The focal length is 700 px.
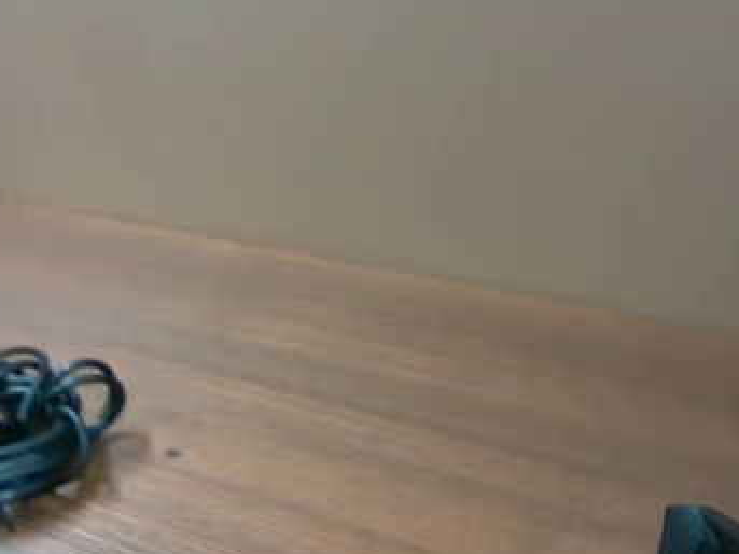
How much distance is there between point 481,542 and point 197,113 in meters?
0.498

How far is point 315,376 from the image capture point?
0.489 m

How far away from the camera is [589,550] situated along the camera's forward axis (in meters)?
0.355

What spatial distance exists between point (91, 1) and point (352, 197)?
0.326 meters

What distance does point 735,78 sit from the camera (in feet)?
1.720

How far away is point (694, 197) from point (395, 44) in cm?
27.3

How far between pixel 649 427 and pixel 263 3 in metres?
0.469

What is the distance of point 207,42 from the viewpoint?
2.145 ft

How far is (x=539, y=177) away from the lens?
598 mm

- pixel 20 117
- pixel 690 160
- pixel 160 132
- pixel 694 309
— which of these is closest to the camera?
pixel 690 160

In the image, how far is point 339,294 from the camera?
0.614 metres

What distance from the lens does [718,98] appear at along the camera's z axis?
533 millimetres

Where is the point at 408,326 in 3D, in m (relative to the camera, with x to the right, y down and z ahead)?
(0.031, 0.040, 0.565)

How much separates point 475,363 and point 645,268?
0.185m

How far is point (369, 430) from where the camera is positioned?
17.21 inches

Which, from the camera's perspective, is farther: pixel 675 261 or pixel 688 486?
pixel 675 261

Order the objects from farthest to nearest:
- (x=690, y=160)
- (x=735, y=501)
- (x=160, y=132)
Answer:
(x=160, y=132) > (x=690, y=160) > (x=735, y=501)

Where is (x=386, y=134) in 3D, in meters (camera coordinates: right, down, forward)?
(0.015, -0.127, 0.629)

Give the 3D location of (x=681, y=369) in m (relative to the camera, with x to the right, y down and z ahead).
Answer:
(0.231, 0.069, 0.527)

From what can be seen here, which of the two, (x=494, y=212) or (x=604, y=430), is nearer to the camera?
(x=604, y=430)

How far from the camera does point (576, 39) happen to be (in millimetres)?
551

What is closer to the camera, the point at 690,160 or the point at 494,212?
the point at 690,160

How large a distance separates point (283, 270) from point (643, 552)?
400mm
